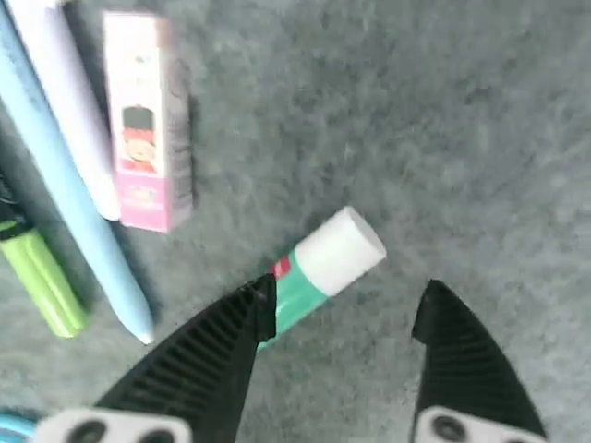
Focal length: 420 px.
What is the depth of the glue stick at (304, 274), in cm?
13.5
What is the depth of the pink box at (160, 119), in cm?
11.8
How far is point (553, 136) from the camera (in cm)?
12.5
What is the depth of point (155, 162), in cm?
11.9
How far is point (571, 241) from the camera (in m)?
0.138
